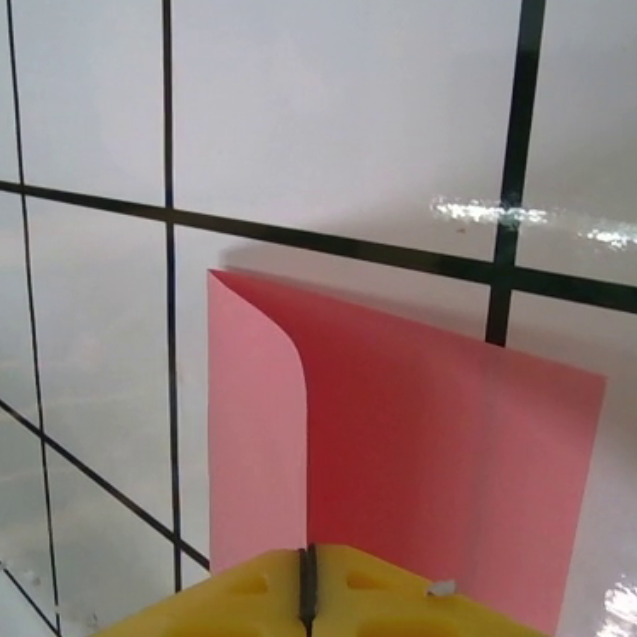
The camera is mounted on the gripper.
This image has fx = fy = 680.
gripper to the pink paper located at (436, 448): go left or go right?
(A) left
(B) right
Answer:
B
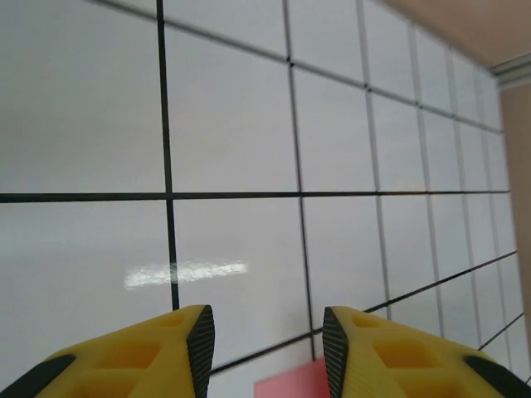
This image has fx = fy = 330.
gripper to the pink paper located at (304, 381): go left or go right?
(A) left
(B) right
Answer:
B
